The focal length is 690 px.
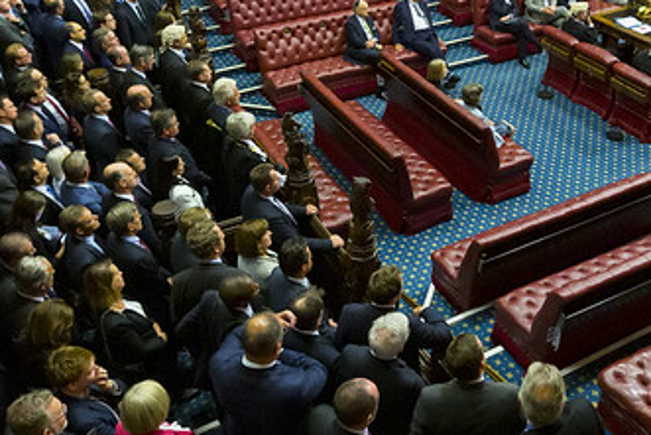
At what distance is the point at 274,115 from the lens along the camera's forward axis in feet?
28.3

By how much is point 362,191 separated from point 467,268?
1351mm

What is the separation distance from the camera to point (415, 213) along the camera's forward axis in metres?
6.43

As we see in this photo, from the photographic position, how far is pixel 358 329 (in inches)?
149

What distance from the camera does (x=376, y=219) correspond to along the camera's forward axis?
680 centimetres

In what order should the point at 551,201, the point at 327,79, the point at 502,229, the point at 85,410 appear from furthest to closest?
the point at 327,79, the point at 551,201, the point at 502,229, the point at 85,410

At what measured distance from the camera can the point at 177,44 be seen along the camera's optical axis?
7057 millimetres

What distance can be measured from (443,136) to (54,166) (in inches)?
144

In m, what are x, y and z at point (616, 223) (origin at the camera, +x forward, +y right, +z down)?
(5.39, 2.35, 0.04)

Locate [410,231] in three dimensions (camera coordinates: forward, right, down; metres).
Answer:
(6.51, 0.82, 0.12)

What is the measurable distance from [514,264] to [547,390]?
241 centimetres

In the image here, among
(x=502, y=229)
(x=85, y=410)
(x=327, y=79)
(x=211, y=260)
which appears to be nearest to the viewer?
(x=85, y=410)

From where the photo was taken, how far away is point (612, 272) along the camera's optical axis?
4236 millimetres

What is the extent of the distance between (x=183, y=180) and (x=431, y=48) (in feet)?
14.9

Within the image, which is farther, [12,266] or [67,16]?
[67,16]

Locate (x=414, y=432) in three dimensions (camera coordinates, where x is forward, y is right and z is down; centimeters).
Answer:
(335, 44, 102)

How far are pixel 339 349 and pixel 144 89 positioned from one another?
321 cm

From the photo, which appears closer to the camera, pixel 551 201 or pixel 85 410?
pixel 85 410

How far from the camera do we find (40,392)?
3.17 metres

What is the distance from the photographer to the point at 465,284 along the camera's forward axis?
5.24 metres

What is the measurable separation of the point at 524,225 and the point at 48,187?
3.49 m

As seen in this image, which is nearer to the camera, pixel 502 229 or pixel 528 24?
pixel 502 229

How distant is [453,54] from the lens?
9873 millimetres
